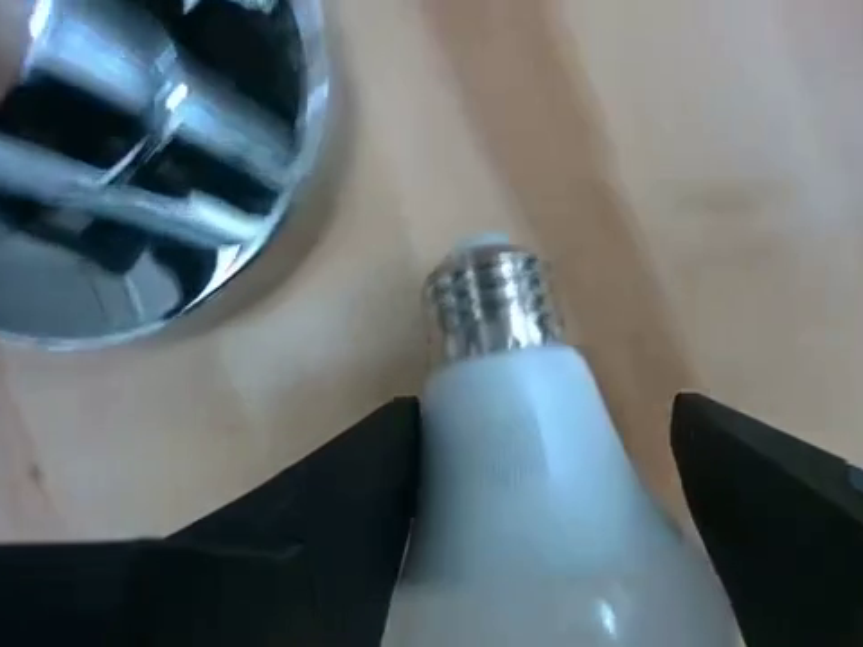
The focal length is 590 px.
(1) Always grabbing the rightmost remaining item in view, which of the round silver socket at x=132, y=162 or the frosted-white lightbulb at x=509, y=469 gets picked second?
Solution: the round silver socket
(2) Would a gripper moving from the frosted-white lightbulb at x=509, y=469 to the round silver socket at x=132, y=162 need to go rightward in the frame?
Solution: no
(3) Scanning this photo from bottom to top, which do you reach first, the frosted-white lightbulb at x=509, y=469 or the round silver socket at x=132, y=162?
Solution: the frosted-white lightbulb
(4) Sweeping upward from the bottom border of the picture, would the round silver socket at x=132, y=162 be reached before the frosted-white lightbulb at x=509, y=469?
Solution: no
